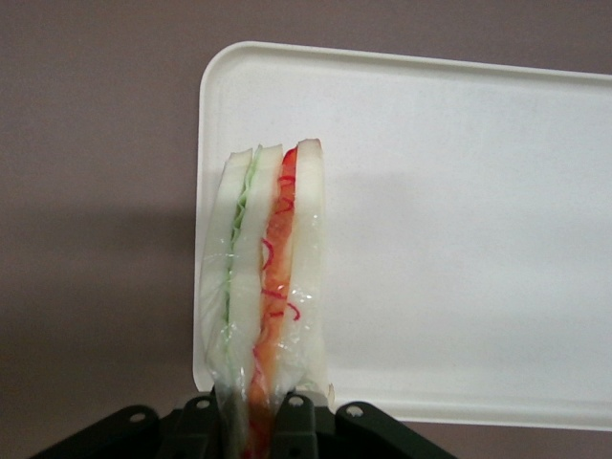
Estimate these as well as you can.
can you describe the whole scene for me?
a black gripper at the bottom edge is at the end of a sandwich in clear wrap, with white bread and green and red-orange layers. the sandwich lies over the left part of a white tray with a raised rim. the tray sits on a plain brownish surface.
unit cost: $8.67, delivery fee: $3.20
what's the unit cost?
the unit cost is $8.67.
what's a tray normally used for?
holding or carrying things
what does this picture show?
a wrapped sandwich by a black gripper, over a white tray on a brownish surface.
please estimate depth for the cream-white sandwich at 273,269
15.2cm.
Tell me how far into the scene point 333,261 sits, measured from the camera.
27.8cm.
